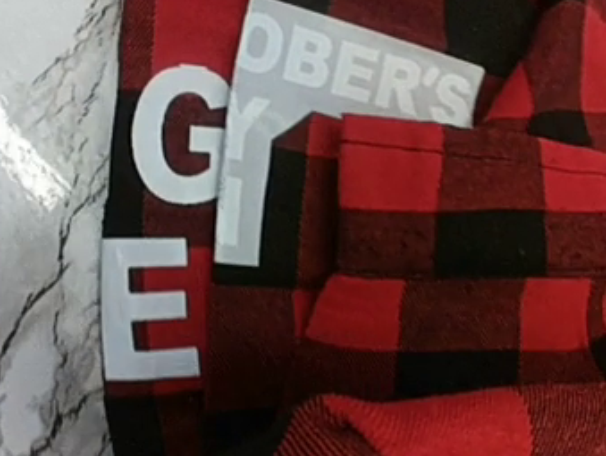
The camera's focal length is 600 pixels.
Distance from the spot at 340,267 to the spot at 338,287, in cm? It comes to 0.5 cm.
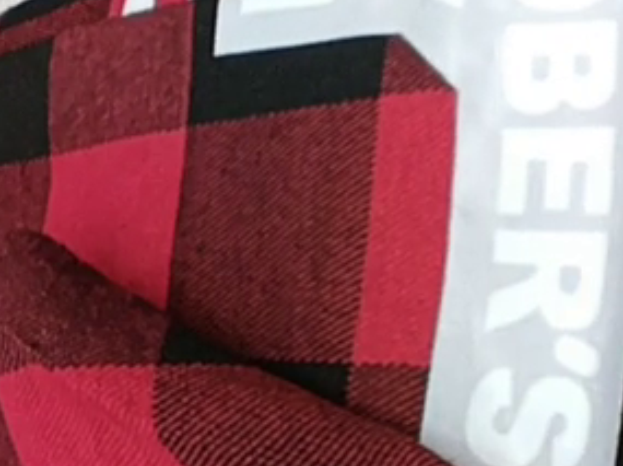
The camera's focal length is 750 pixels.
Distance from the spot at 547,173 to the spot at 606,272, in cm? It comes to 1.6 cm.
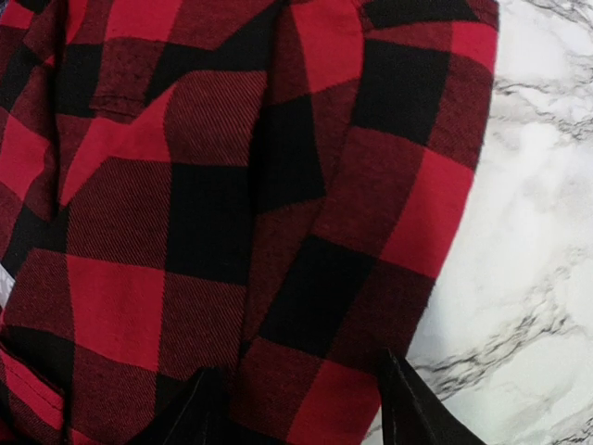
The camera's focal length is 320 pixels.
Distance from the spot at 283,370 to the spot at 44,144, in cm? It comes to 14.5 cm.
